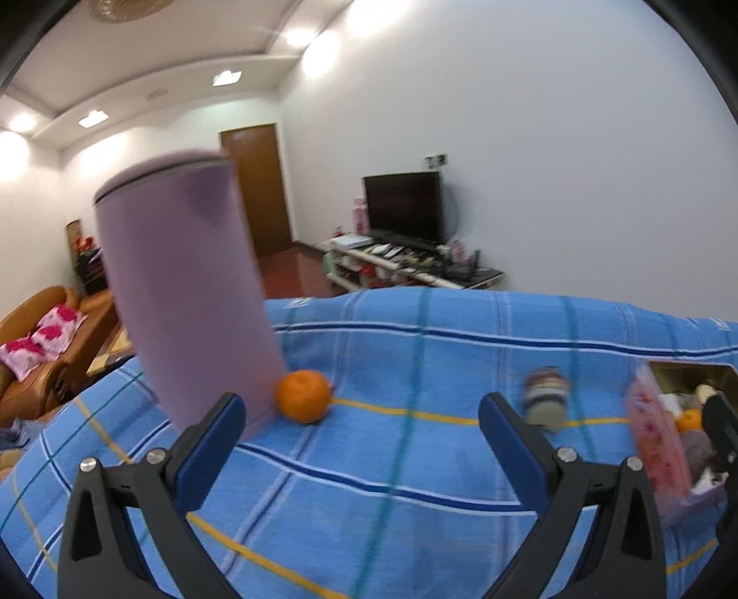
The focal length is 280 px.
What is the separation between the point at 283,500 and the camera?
0.158 meters

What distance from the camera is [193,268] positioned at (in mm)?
158

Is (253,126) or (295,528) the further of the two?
(253,126)

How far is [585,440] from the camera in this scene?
0.156 metres

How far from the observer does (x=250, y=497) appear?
0.520 feet

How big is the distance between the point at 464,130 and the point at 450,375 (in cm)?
158.2

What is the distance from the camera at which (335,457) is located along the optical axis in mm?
191

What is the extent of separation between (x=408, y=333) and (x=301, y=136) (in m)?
3.726

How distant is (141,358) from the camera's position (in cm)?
17.4

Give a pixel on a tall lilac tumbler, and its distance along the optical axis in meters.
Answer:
(185, 299), 0.160 meters

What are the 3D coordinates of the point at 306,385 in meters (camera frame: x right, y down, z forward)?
(-0.044, 0.057, 0.223)

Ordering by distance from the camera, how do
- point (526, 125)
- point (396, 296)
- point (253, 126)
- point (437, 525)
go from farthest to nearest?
point (253, 126)
point (526, 125)
point (396, 296)
point (437, 525)

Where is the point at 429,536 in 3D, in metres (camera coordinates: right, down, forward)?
(0.041, 0.130, 0.125)

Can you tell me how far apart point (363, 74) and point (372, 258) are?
1.639 metres

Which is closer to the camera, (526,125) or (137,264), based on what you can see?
(137,264)

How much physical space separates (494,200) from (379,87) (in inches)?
52.28

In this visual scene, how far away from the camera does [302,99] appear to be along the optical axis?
271.2 cm

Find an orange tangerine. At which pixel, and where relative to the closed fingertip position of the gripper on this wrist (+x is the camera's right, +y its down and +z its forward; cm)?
(303, 396), offset (-4.5, 3.1, 8.6)

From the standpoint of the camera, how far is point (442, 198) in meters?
1.607
